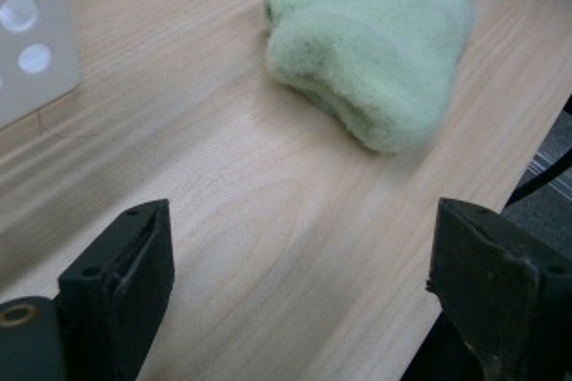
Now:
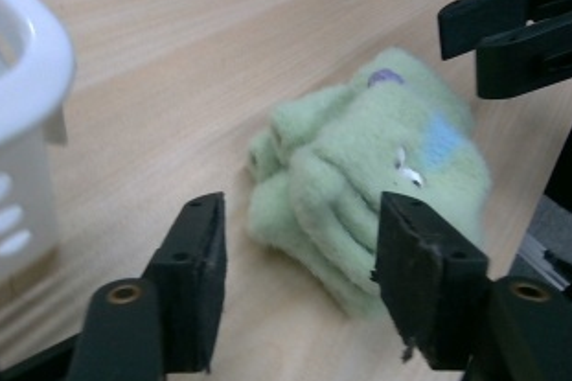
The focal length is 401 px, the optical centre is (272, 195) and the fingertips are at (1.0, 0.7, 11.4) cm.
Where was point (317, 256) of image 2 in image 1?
[332, 98]
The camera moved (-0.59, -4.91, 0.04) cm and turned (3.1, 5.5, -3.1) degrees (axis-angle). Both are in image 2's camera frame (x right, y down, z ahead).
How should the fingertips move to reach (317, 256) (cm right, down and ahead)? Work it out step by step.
In image 1: (332, 98)
Lens distortion: small
Without the rotation = (332, 98) rotated by (-3.1, -5.5, 3.1) degrees = (297, 124)
Parallax in y = 124 - 256 = -132 px
Pixels from centre = 124 - 195 = -71 px
Depth = (focal length * move down - pixels from centre * move ahead) / parallax = (401 * (-4.91) - (-71) * 0.04) / (-132) = (-1968.91 - (-2.84)) / (-132) = -1966.07 / (-132) = 14.9 cm
Right of the camera = (x - centre x) * depth / focal length = (317 - 272) * 14.9 / 401 = 1.7 cm
Down from the camera = (y - centre y) * depth / focal length = (256 - 195) * 14.9 / 401 = 2.3 cm
From the fingertips = (right, down, depth) - fingertips = (1.7, 2.3, 14.9) - (1.0, 0.7, 11.4) = (0.7, 1.6, 3.5) cm
Is that point where the fingertips would close? no
